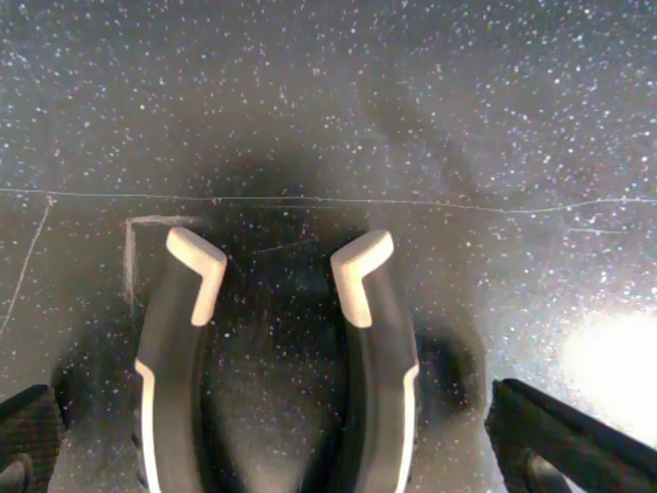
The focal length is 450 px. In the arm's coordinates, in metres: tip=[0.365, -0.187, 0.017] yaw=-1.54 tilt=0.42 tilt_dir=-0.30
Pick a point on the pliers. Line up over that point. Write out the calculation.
Pliers: at (372, 464)
Going straight down, the gripper lands at: (263, 403)
Error right in the image ≈ 0.021 m
Error up in the image ≈ -0.007 m
Image right, in the arm's axes = (cos(yaw), sin(yaw)) = (cos(-1.54), sin(-1.54)) = (0.031, -1.000)
Image up, in the arm's axes = (-sin(yaw), cos(yaw)) = (1.000, 0.031)
Move = error right · image right + error up · image up = 0.021 · (0.031, -1.000) + (-0.007) · (1.000, 0.031) = (-0.006, -0.021) m
Target = tip + move = (0.365, -0.187) + (-0.006, -0.021) = (0.359, -0.208) m
Distance to move = √((-0.006)² + (-0.021)²) = 0.022 m
Already lined up (within 0.02 m)? 0.022 ≥ 0.02, so no
